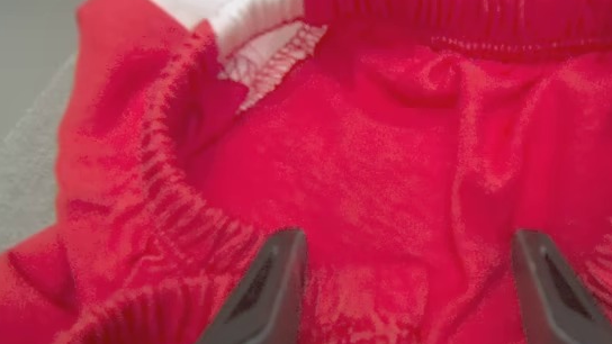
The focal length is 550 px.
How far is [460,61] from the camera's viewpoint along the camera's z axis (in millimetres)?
132

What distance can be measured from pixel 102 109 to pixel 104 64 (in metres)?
0.01

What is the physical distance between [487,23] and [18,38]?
81.1 cm

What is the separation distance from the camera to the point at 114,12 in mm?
149

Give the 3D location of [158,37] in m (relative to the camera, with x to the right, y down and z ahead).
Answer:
(-0.034, -0.031, 0.142)

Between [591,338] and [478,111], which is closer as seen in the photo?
[591,338]

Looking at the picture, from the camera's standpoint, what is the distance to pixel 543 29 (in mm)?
124

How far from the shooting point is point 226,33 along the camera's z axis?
0.14m

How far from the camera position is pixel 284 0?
0.14 m

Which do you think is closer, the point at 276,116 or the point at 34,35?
the point at 276,116

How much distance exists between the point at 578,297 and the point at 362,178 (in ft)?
0.20

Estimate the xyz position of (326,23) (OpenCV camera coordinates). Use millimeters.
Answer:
(5, -36, 140)

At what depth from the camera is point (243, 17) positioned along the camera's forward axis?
0.14 m

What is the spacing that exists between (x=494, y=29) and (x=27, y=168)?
0.442 feet

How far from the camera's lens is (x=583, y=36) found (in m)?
0.12

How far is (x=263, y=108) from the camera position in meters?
0.14
